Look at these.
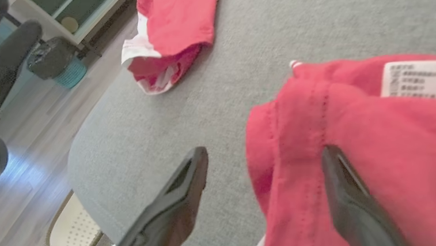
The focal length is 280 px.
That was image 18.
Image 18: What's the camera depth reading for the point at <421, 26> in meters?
0.139

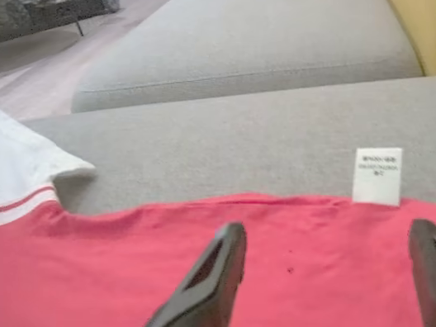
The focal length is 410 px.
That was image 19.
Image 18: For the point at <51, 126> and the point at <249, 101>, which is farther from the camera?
point at <51, 126>

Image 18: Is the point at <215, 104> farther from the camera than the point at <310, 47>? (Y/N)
Y.

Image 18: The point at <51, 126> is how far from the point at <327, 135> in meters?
1.851

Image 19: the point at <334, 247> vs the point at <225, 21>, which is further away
point at <225, 21>

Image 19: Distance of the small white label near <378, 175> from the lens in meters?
0.212

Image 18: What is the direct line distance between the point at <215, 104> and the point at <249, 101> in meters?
0.035

